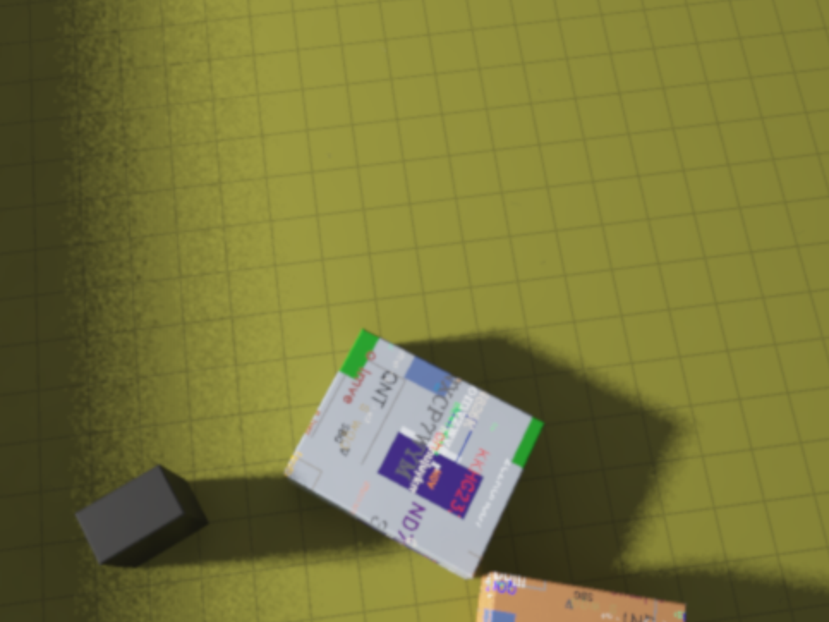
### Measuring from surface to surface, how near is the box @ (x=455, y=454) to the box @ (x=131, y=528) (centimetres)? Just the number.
4.4

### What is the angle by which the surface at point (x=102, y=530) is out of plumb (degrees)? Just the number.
90

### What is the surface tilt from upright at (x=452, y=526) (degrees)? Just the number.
90

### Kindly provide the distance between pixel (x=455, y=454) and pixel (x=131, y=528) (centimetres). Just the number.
14.9

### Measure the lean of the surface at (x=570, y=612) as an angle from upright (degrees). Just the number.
90

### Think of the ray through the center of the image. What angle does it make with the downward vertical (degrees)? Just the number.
14

